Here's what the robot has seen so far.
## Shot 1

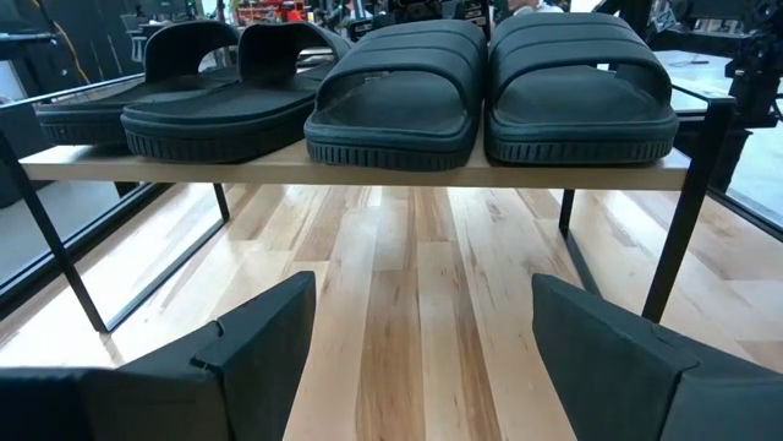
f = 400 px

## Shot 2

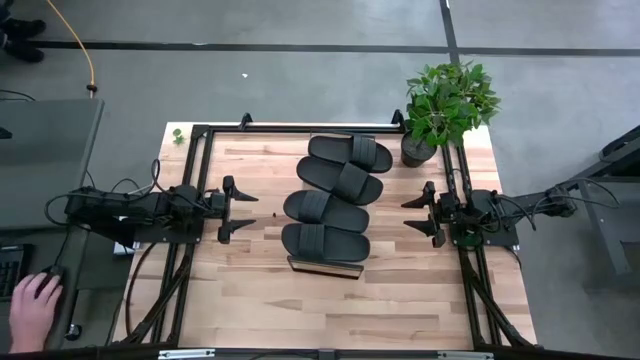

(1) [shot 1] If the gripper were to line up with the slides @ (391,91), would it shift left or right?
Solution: left
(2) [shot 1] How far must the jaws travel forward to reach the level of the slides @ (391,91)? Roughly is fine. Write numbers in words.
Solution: sixteen centimetres
